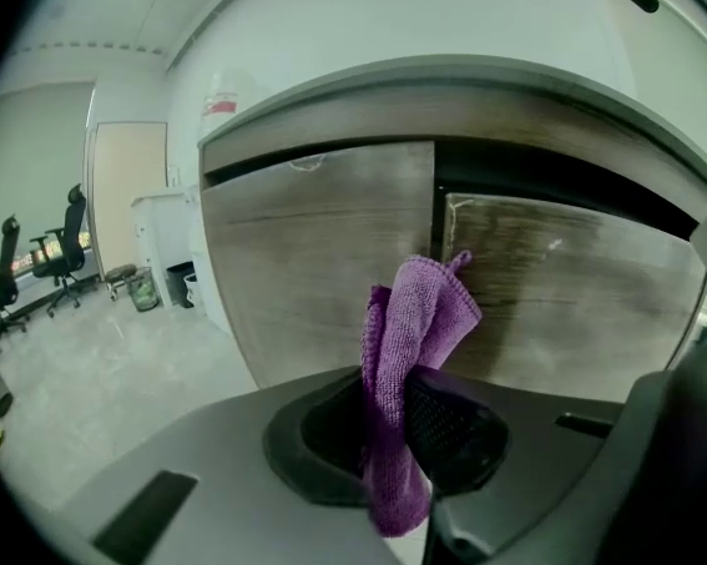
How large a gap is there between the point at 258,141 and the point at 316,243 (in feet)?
0.504

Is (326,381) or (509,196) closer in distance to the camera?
(326,381)

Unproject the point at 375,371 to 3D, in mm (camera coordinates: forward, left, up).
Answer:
(87, -10, -43)

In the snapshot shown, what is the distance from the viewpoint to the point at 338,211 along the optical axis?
18.0 centimetres

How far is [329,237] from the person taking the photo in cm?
19.6

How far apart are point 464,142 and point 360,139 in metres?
0.089

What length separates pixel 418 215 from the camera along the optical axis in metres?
0.149

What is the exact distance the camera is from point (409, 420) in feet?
0.280

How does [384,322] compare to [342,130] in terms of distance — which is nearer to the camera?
[384,322]

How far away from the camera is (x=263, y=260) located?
0.836 feet

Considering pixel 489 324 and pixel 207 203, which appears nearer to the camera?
pixel 489 324

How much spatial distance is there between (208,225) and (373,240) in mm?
316

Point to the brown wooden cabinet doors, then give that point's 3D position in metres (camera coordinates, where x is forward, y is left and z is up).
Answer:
(319, 250), at (0.207, 0.038, 0.036)

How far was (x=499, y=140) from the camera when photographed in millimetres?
93

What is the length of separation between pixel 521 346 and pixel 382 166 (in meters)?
0.190

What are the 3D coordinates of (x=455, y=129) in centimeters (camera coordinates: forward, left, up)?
(10.4, -7.5, 11.7)

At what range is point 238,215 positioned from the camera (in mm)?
249

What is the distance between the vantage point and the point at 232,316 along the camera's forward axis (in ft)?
1.188
